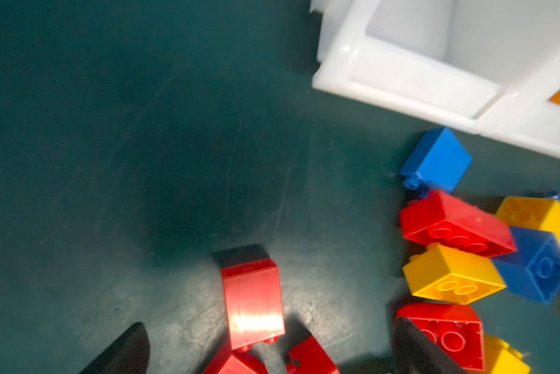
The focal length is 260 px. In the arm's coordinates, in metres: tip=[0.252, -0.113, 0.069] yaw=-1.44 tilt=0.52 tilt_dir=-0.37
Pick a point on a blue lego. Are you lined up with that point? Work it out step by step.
Blue lego: at (533, 270)
Going straight down, the gripper lands at: (243, 280)
Offset right in the image ≈ 0.186 m
Offset up in the image ≈ -0.004 m
Image right, in the arm's axes = (cos(yaw), sin(yaw)) = (cos(-1.44), sin(-1.44)) = (0.130, -0.991)
Image up, in the arm's axes = (-sin(yaw), cos(yaw)) = (0.991, 0.130)
Move = offset right × image right + offset up × image up = 0.186 × (0.130, -0.991) + (-0.004) × (0.991, 0.130) = (0.020, -0.185) m
Target = tip + move = (0.252, -0.113) + (0.020, -0.185) = (0.272, -0.298) m
Distance to move = √(0.020² + (-0.185)²) = 0.186 m
Lined up (within 0.02 m)? 0.186 ≥ 0.02, so no
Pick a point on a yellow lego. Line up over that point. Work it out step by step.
Yellow lego: at (449, 275)
Going straight down, the gripper lands at: (243, 280)
Offset right in the image ≈ 0.121 m
Offset up in the image ≈ -0.003 m
Image right, in the arm's axes = (cos(yaw), sin(yaw)) = (cos(-1.44), sin(-1.44)) = (0.130, -0.991)
Image up, in the arm's axes = (-sin(yaw), cos(yaw)) = (0.991, 0.130)
Move = offset right × image right + offset up × image up = 0.121 × (0.130, -0.991) + (-0.003) × (0.991, 0.130) = (0.013, -0.120) m
Target = tip + move = (0.252, -0.113) + (0.013, -0.120) = (0.265, -0.233) m
Distance to move = √(0.013² + (-0.120)²) = 0.121 m
Lined up to begin with (within 0.02 m)? 0.121 ≥ 0.02, so no
